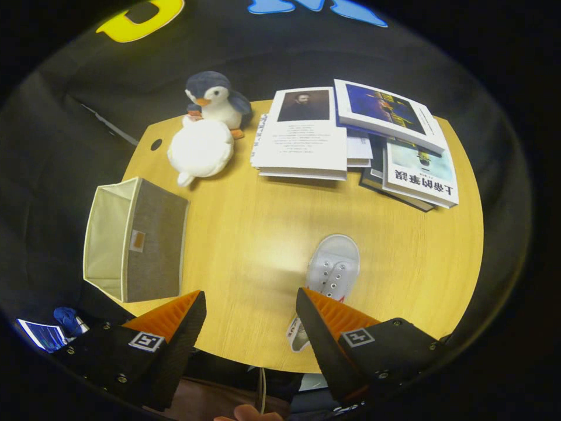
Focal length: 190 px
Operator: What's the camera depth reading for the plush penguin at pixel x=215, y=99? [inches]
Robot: 12.9 inches
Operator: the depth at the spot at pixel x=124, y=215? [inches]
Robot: 15.7 inches
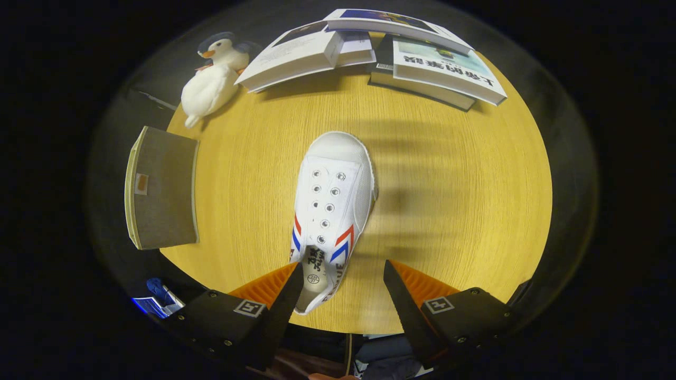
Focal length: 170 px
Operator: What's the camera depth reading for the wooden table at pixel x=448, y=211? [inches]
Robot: 7.9 inches
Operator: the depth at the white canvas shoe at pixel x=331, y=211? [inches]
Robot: 6.5 inches
